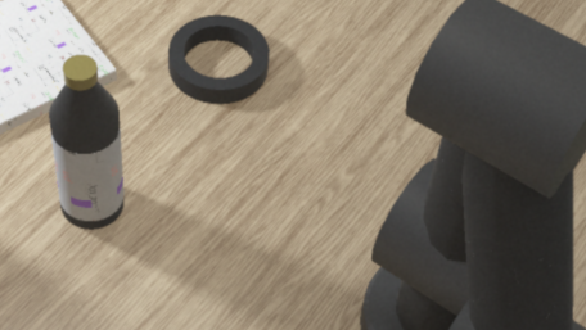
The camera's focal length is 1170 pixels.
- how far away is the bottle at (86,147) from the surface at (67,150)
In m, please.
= 0.021
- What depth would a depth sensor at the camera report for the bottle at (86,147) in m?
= 1.026
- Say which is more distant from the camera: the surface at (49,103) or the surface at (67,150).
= surface at (49,103)
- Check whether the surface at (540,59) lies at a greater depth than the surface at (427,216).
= nope
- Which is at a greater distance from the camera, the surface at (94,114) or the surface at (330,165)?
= surface at (330,165)
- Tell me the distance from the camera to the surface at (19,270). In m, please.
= 1.097
